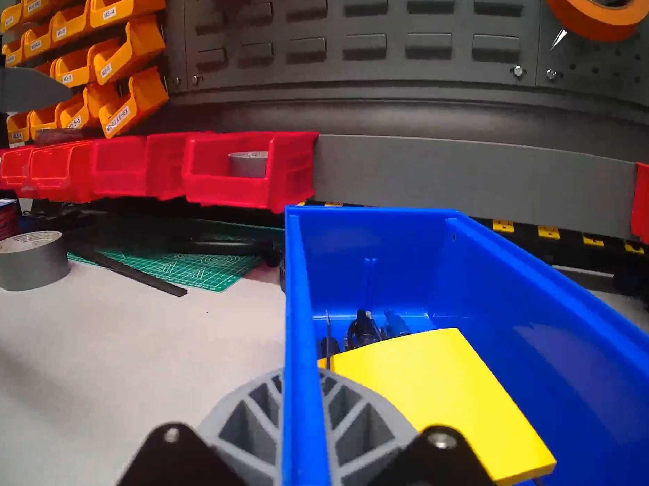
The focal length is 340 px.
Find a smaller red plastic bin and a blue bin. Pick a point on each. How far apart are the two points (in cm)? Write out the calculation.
Smaller red plastic bin: pixel (208, 178), depth ≈ 33.3 cm
Blue bin: pixel (597, 362), depth ≈ 10.5 cm
Gap in the image plane ≈ 24.0 cm
Depth gap = 33.3 − 10.5 = 22.8 cm
Distance = √(gap in the image plane² + depth gap²) = √(24.0² + 22.8²) = 33.1 cm
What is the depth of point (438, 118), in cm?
40.0
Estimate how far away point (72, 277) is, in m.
0.395
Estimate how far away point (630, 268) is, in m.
0.377
